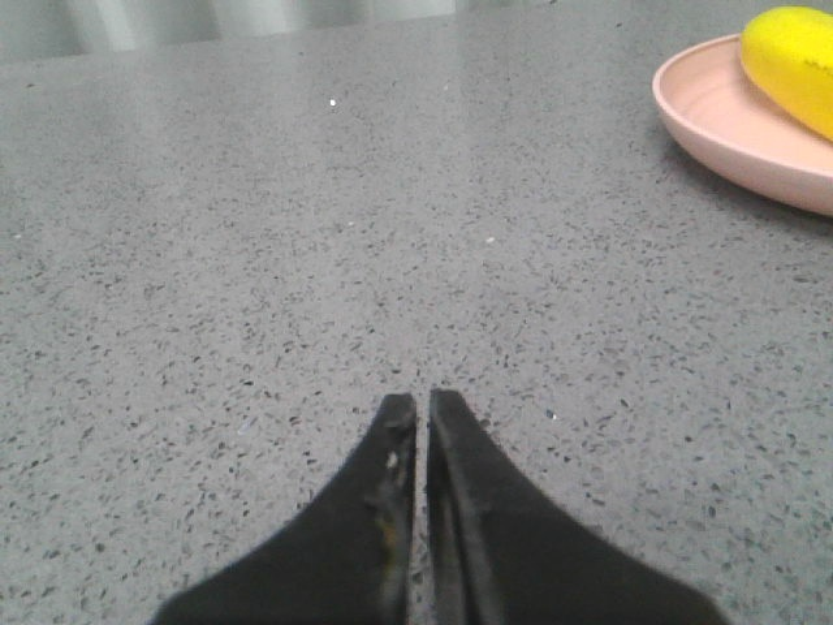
> In the direction the fingers point, how far is the banana at (788, 42) ahead of the jaws?
A: 131 mm
B: 205 mm
B
> how much do we translate the arm in the plane normal to the approach direction to target the banana at (788, 42)
A: left: 166 mm; up: 72 mm
B: right: 166 mm; down: 72 mm
C: right: 166 mm; up: 72 mm
D: left: 166 mm; down: 72 mm
C
> What side-to-side motion aligns the claw with the pink plate at (719, 116)?
A: left: 148 mm
B: right: 148 mm
B
> How far in the gripper's pointing direction does the pink plate at (719, 116) lie beyond the fingertips?
A: 219 mm
B: 100 mm
C: 21 mm
D: 45 mm
A
